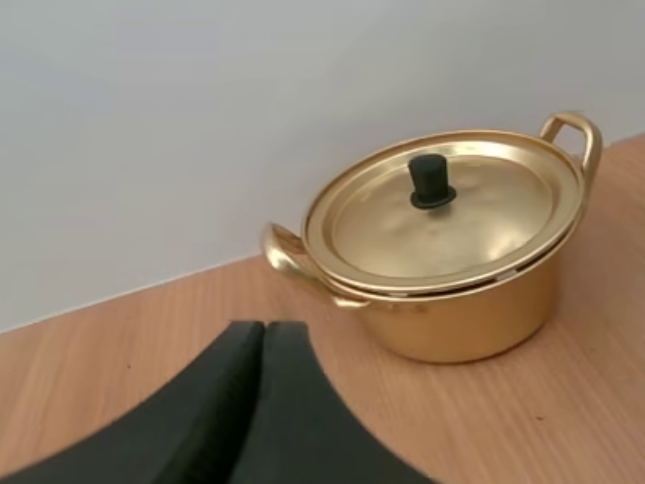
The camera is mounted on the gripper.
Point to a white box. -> White box not visible.
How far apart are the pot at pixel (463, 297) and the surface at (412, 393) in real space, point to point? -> Roughly 7.1cm.
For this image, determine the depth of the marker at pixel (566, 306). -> Not visible.
